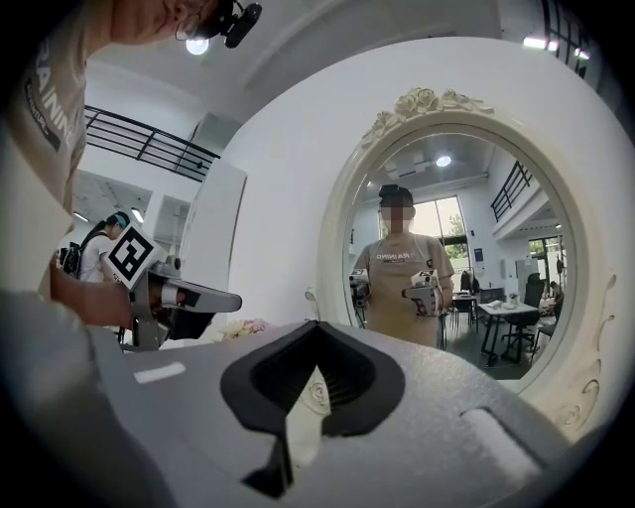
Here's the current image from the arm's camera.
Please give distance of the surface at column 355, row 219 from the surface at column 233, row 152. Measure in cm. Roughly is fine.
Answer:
219 centimeters
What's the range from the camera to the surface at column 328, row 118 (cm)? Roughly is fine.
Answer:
47 centimeters
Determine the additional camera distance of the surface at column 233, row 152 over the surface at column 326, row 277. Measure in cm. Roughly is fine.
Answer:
134 centimeters
